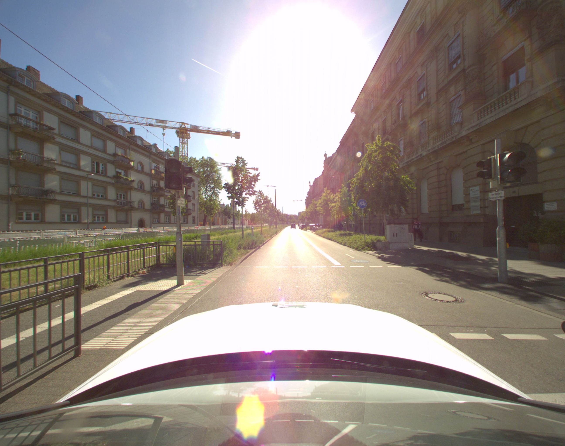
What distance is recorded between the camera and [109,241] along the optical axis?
16.5 metres

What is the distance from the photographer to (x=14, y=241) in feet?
35.0

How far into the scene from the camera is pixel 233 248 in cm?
1088

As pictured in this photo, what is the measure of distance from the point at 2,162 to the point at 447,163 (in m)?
35.6

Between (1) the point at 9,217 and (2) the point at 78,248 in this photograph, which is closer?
(2) the point at 78,248

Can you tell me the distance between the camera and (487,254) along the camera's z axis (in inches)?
354

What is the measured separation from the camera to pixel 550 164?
8.35 meters

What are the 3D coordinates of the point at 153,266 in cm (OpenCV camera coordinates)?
(-481, 158, 765)

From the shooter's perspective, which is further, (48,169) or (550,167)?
(48,169)

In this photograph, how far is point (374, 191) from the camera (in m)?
13.6

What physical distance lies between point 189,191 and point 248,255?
48316 mm

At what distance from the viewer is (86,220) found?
25877 millimetres

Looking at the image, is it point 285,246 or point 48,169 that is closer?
point 285,246

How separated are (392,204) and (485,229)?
4720mm

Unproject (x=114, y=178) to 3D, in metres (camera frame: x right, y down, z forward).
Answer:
(-24.34, -6.10, 29.98)

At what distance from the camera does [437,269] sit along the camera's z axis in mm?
7031

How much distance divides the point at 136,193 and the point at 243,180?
29.2 m

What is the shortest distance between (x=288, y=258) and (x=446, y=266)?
234 inches

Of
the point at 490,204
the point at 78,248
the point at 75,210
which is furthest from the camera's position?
the point at 75,210

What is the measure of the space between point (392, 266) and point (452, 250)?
207 inches

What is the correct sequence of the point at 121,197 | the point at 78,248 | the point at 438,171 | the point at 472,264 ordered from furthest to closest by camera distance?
1. the point at 121,197
2. the point at 438,171
3. the point at 78,248
4. the point at 472,264

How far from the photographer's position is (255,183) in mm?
15517

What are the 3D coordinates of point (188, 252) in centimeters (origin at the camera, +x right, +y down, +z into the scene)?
(-418, 130, 907)
